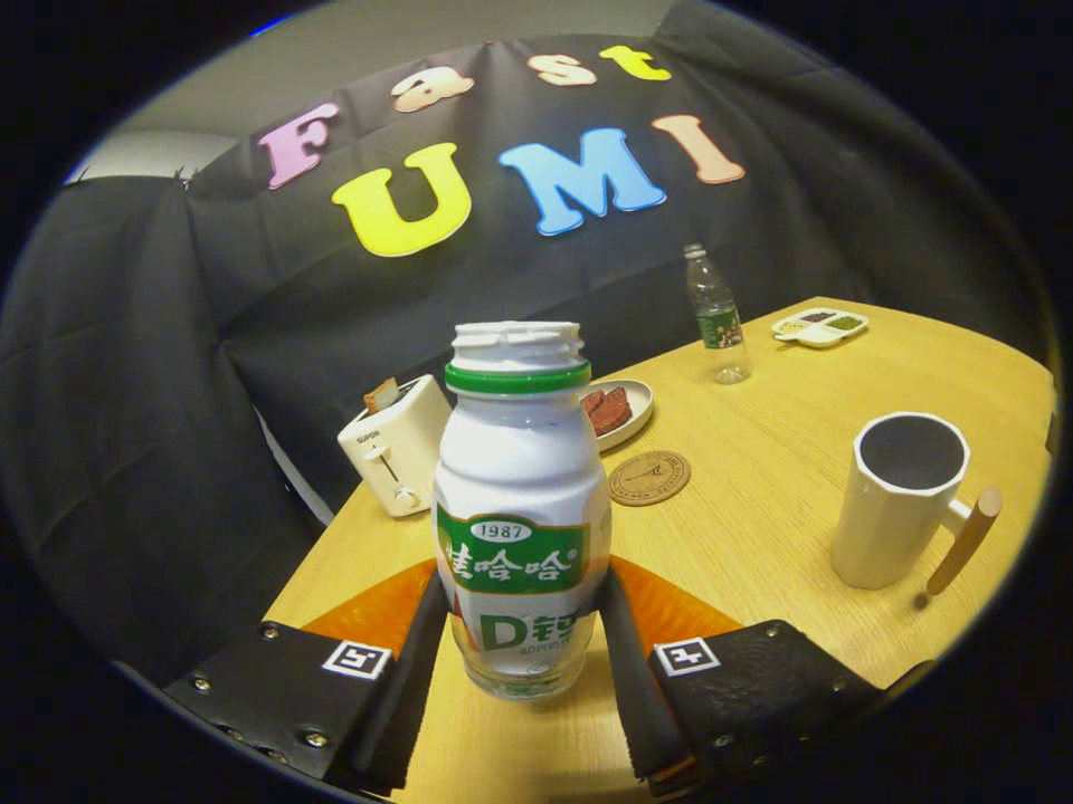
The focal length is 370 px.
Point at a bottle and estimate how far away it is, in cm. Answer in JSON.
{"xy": [520, 503], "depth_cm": 8.8}
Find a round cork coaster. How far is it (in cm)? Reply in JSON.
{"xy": [648, 477], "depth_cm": 32.9}
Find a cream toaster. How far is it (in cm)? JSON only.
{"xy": [395, 452], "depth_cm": 42.8}
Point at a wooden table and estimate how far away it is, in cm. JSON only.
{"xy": [775, 503], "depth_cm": 22.4}
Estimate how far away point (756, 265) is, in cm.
70.6
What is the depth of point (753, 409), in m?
0.364
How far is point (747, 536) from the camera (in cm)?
21.0
